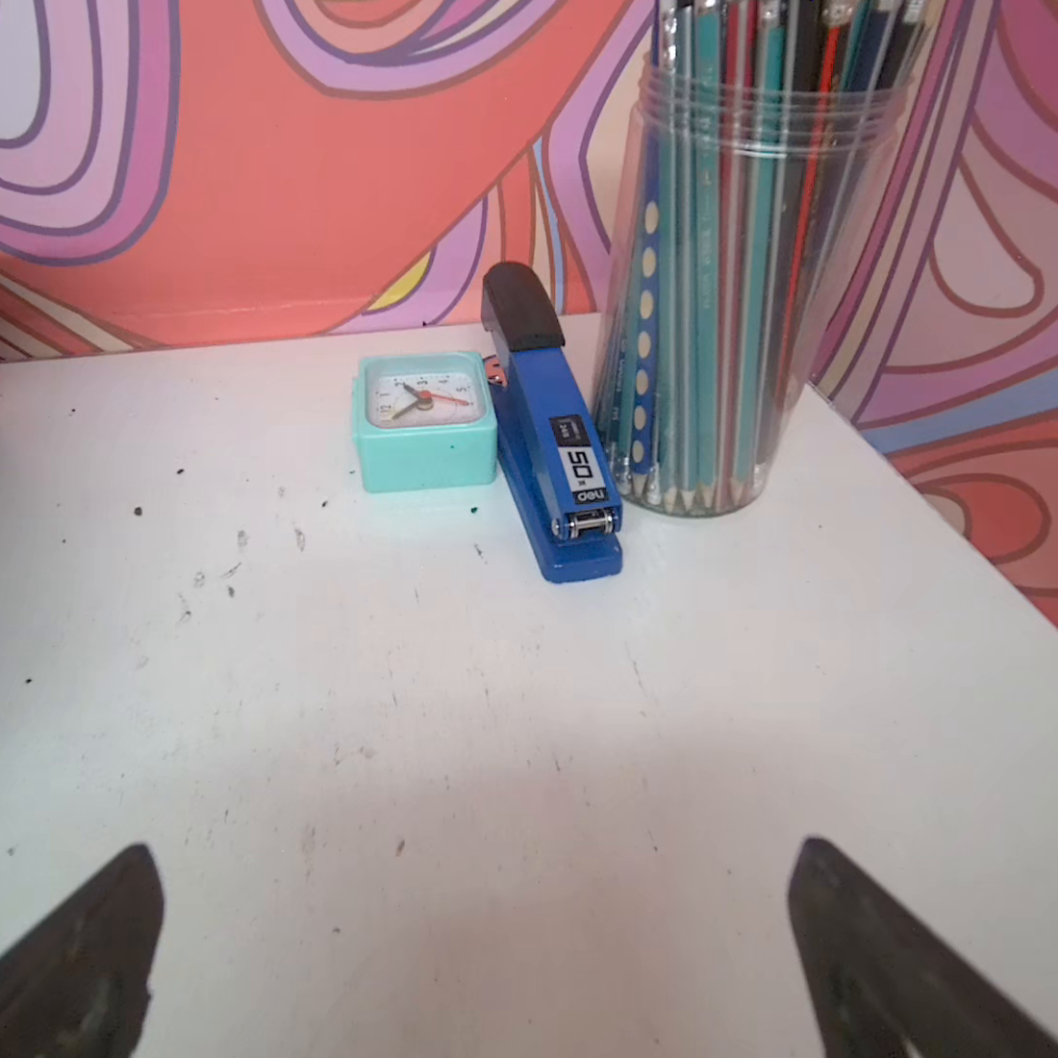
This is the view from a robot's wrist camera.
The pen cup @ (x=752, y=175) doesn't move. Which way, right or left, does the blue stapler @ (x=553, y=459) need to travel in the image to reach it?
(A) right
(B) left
(A)
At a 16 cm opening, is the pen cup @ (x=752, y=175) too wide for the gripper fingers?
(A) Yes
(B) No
(B)
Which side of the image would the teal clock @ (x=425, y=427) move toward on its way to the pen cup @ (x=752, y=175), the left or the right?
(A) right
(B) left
(A)
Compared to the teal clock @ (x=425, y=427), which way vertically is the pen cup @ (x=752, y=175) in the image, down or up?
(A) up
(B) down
(A)
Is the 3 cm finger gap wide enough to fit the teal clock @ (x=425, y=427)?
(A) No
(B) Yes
(A)
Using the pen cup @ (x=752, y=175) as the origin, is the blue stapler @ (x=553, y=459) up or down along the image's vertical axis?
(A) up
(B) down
(B)
